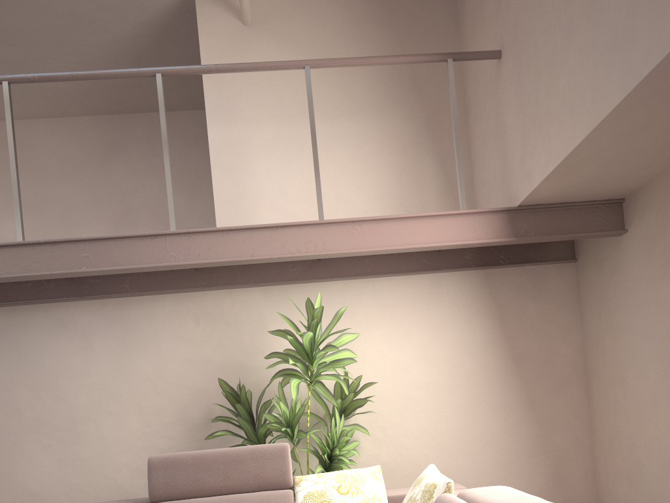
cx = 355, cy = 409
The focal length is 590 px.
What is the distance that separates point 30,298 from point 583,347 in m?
3.95

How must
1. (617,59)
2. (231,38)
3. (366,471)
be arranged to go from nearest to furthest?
1. (617,59)
2. (366,471)
3. (231,38)

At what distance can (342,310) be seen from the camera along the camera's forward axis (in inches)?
143

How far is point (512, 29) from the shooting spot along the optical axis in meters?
3.42

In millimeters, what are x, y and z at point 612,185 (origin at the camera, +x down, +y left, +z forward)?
(-1285, -1468, 3388)

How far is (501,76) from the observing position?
3.67 meters

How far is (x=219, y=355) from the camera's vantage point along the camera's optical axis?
420 centimetres

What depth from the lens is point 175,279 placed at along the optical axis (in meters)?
4.16

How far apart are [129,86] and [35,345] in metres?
2.89

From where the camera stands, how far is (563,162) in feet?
9.78

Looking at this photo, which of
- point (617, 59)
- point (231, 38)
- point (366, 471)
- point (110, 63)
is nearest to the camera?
point (617, 59)

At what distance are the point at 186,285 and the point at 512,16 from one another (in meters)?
2.62

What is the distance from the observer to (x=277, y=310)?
4.23m

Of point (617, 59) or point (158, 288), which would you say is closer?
point (617, 59)

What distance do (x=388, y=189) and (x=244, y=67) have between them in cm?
132

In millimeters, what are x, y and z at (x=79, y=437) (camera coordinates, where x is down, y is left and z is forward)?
(188, 1916, 4124)

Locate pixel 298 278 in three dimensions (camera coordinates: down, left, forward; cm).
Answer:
(-94, 40, 423)

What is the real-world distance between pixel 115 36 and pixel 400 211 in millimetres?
2751

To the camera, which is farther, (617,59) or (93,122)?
(93,122)

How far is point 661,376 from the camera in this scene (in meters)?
3.45

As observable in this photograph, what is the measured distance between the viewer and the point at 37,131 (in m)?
5.88

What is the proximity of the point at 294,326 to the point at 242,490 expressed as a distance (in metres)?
1.03

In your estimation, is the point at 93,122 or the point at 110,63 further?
the point at 93,122
